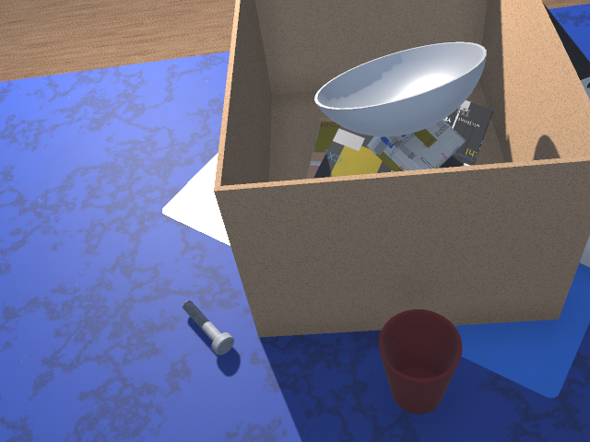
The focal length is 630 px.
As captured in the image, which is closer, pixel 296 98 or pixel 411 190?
pixel 411 190

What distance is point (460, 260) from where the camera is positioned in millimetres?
554

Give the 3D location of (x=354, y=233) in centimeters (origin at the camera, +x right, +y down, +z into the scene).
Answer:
(4.9, 1.0, 52.6)

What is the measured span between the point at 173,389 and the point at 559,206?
0.39 m

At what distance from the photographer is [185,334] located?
0.67 meters

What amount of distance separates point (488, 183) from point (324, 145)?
356 mm

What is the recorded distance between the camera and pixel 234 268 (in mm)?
716

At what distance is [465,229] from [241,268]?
7.67 inches

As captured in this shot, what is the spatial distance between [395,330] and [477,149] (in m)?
0.26

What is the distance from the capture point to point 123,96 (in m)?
0.95

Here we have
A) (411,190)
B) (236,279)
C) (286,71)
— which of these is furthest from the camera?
(286,71)

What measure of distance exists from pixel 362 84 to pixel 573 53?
0.788ft

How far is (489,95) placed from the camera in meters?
0.82

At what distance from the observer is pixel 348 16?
814mm

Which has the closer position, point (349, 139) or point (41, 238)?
point (349, 139)

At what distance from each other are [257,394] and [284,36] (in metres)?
0.47

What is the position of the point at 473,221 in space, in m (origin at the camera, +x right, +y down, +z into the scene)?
(0.145, 0.000, 0.515)

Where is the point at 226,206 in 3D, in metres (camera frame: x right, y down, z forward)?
(-0.054, -0.011, 0.501)

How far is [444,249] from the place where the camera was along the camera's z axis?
1.779 feet

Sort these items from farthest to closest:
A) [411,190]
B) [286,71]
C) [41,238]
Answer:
[286,71] > [41,238] > [411,190]

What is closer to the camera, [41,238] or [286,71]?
[41,238]

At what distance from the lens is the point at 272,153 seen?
829mm

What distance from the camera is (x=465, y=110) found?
2.426 ft
